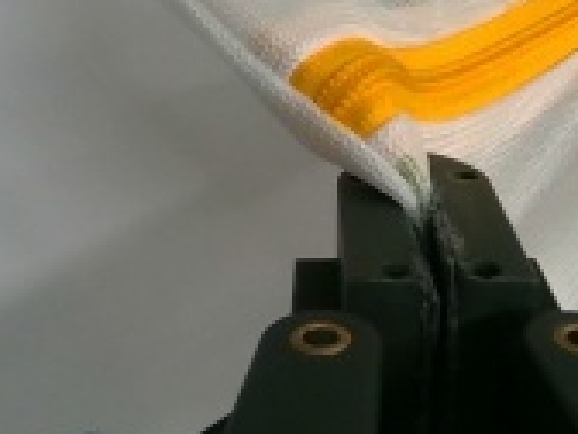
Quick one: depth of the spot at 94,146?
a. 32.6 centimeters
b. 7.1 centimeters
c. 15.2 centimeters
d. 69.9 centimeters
c
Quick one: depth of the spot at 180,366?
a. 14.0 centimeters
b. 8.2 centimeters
a
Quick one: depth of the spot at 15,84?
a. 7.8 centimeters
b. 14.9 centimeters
b
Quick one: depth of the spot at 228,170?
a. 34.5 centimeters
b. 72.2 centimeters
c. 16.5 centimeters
c
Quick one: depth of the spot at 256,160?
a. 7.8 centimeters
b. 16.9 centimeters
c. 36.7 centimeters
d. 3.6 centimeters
b
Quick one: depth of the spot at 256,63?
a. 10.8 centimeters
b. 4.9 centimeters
a
